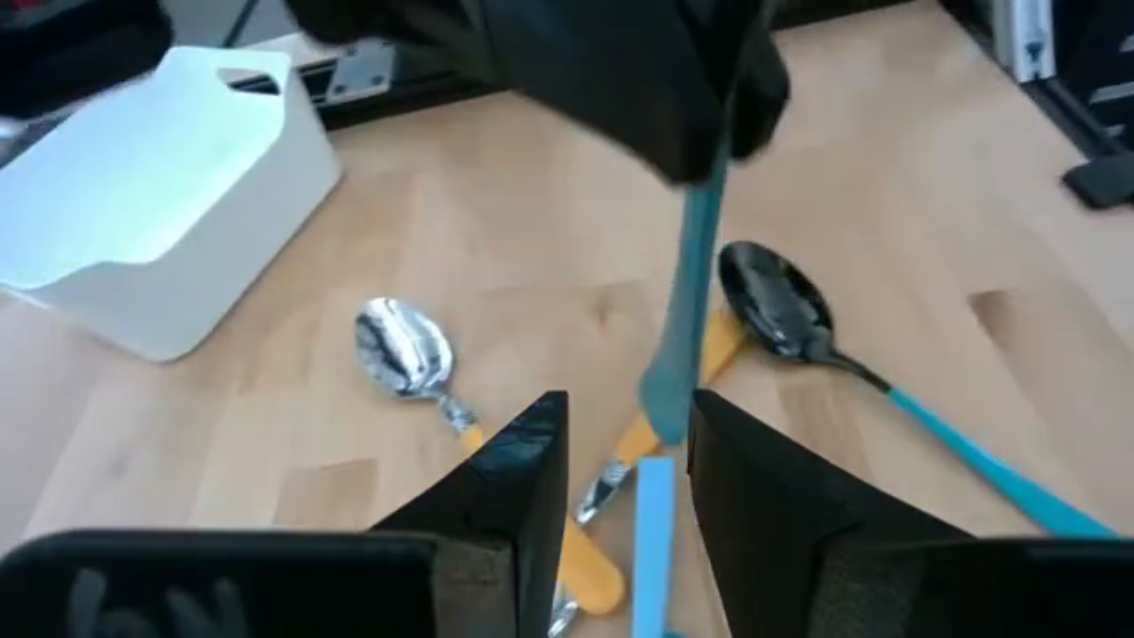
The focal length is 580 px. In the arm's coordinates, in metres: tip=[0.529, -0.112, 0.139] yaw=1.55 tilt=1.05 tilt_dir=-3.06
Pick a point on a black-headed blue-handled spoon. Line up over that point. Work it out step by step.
Black-headed blue-handled spoon: at (782, 300)
Where the gripper would land: (624, 424)
Offset right in the picture ≈ 0.065 m
Offset up in the picture ≈ 0.113 m
Picture right, in the arm's axes = (cos(yaw), sin(yaw)) = (cos(1.55), sin(1.55)) = (0.021, 1.000)
Picture up, in the arm's axes = (-sin(yaw), cos(yaw)) = (-1.000, 0.021)
Move = offset right × picture right + offset up × picture up = 0.065 × (0.021, 1.000) + 0.113 × (-1.000, 0.021) = (-0.112, 0.067) m
Goal = tip + move = (0.529, -0.112) + (-0.112, 0.067) = (0.417, -0.045) m
Length of the move = √((-0.112)² + 0.067²) = 0.131 m
Lined up to begin with (within 0.02 m)? 0.131 ≥ 0.02, so no
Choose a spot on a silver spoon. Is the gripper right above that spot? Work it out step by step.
Silver spoon: at (399, 341)
Where the gripper would land: (624, 424)
Offset right in the picture ≈ -0.116 m
Offset up in the picture ≈ 0.120 m
Picture right, in the arm's axes = (cos(yaw), sin(yaw)) = (cos(1.55), sin(1.55)) = (0.021, 1.000)
Picture up, in the arm's axes = (-sin(yaw), cos(yaw)) = (-1.000, 0.021)
Move = offset right × picture right + offset up × picture up = -0.116 × (0.021, 1.000) + 0.120 × (-1.000, 0.021) = (-0.122, -0.113) m
Goal = tip + move = (0.529, -0.112) + (-0.122, -0.113) = (0.407, -0.225) m
Length of the move = √((-0.122)² + (-0.113)²) = 0.166 m
Lined up (within 0.02 m)? 0.166 ≥ 0.02, so no
